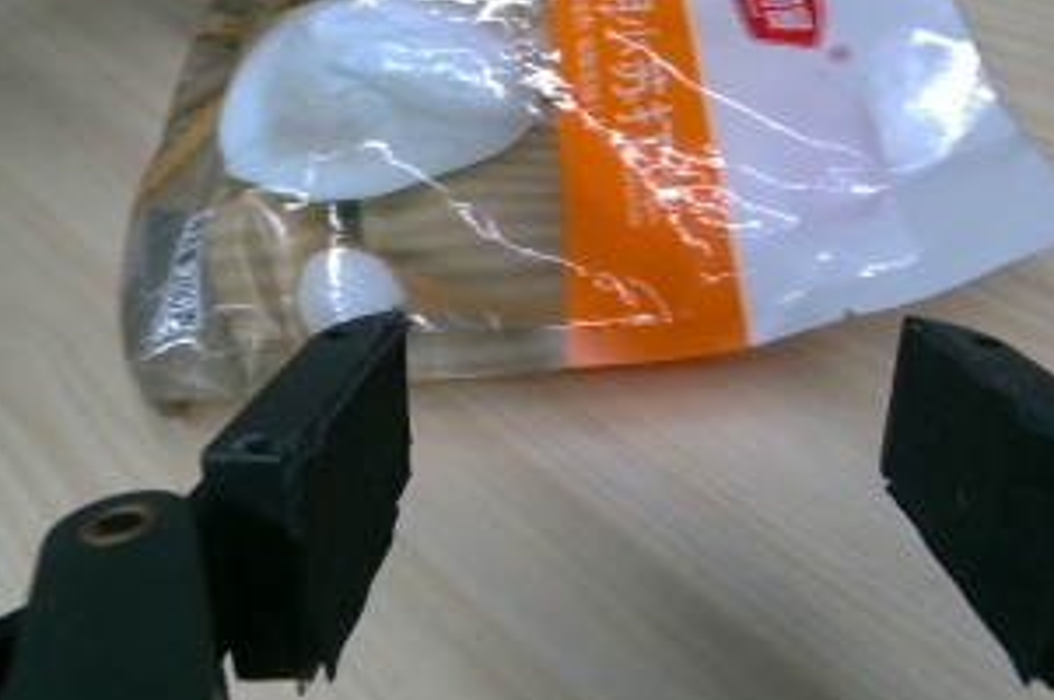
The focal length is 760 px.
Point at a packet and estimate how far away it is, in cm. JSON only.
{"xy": [628, 138], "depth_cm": 18.3}
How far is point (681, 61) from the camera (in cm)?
19.1
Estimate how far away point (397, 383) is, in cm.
9.1
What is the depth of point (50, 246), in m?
0.212
